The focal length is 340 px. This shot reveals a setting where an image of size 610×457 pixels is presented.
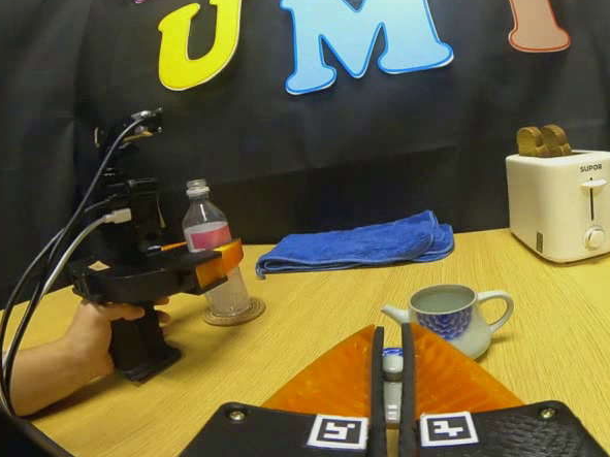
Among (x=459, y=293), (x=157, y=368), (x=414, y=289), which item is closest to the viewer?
(x=459, y=293)

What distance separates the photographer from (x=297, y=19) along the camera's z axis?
23.22 inches

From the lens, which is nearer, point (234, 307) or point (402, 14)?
point (234, 307)

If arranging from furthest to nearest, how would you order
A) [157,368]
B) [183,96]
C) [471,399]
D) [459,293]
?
[183,96] > [157,368] > [459,293] > [471,399]

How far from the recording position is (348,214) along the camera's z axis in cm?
68.7

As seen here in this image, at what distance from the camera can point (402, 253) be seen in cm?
52.4

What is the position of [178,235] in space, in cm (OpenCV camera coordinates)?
(-33.9, 3.0, 83.5)

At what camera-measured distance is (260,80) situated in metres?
0.66

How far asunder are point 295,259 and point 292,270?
0.02 metres

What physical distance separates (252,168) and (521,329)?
630 mm

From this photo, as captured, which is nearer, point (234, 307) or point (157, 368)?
point (157, 368)

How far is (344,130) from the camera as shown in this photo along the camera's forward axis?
24.72 inches

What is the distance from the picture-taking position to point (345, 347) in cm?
12.6

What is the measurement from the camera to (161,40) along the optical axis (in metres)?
0.71

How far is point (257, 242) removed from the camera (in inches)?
31.63

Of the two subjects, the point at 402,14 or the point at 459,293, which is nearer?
the point at 459,293

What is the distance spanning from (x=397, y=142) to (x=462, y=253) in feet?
0.89

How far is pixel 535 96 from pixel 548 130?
0.567 ft

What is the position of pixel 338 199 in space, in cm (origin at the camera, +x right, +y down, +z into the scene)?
(6.8, -6.8, 68.4)

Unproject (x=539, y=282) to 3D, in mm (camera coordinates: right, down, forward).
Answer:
(289, 90, 340)

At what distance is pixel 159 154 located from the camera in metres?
0.80

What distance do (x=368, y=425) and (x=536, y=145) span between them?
0.49 m

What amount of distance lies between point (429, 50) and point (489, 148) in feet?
0.83
